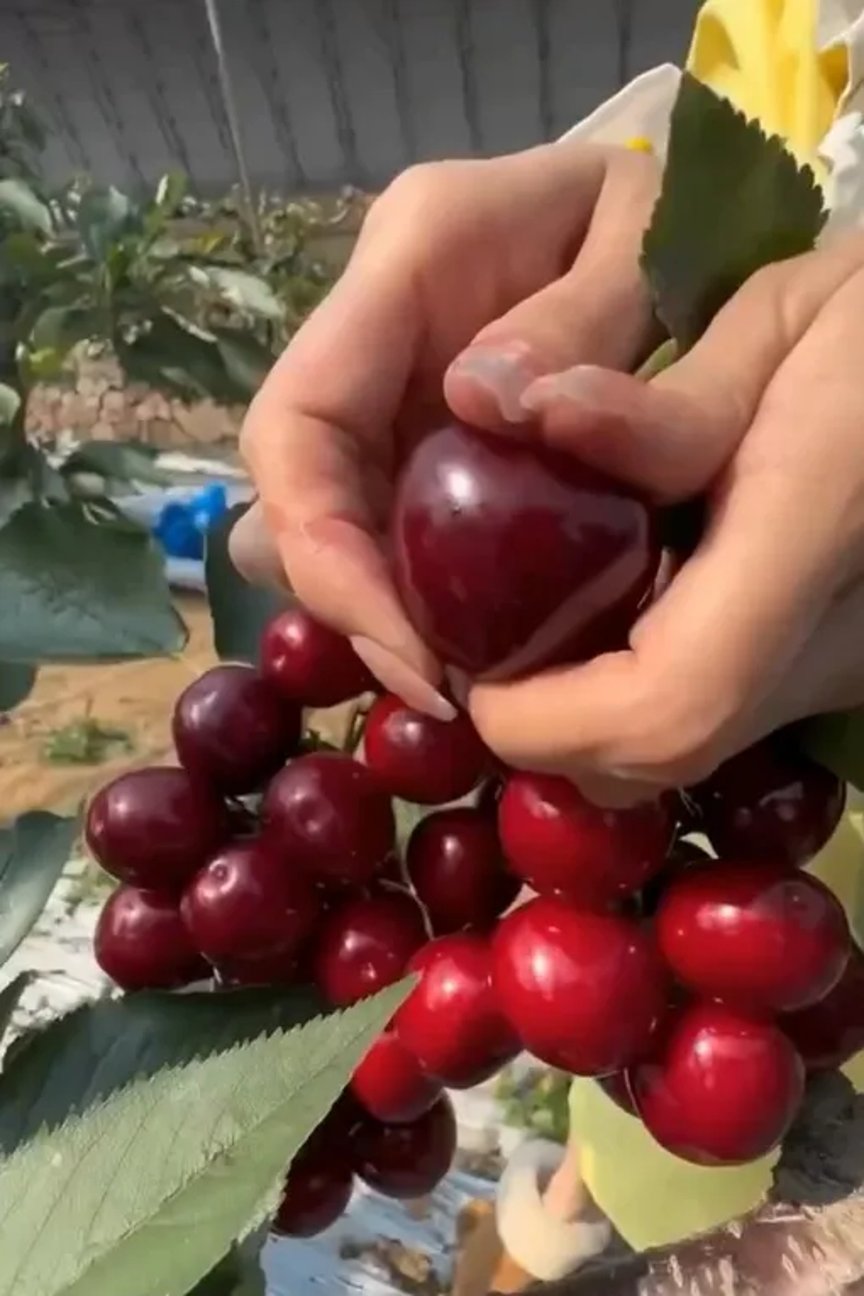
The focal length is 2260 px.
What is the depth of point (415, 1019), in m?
0.346
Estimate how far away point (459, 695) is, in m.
0.324
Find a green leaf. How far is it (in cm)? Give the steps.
Pixel: (720, 212)
Edges: (686, 348), (744, 117)
Size in the image = sqrt((744 - 686)^2 + (348 - 117)^2) = 238 px
Physical size: about 3.4 cm
Distance from the camera = focal length * physical size / size in the image = 2260 * 3.4 / 238 = 32.3 cm
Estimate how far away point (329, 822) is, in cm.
35.0
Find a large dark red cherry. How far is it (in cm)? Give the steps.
Pixel: (517, 553)
Edges: (395, 498), (636, 607)
Size in the image = sqrt((636 - 395)^2 + (607 - 498)^2) = 265 px
Physical size: about 3.5 cm
Distance from the camera = focal length * physical size / size in the image = 2260 * 3.5 / 265 = 29.8 cm
